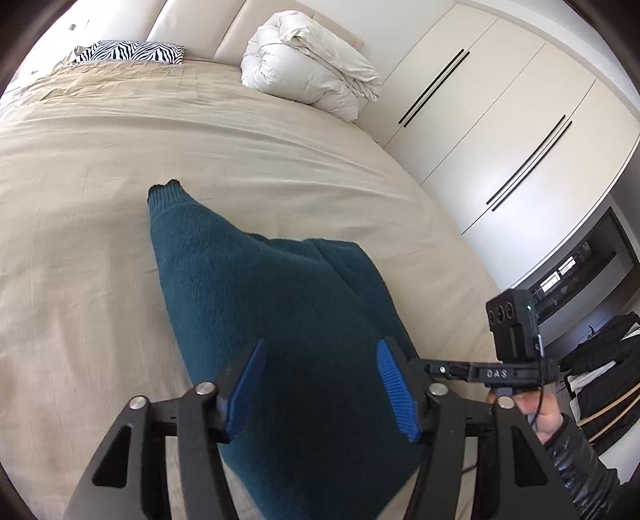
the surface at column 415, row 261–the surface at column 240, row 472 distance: 45.7 cm.
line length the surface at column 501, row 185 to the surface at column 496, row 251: 46.9 cm.
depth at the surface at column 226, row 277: 15.5 cm.
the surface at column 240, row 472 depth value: 11.0 cm.
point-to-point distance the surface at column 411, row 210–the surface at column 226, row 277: 63.8 cm.
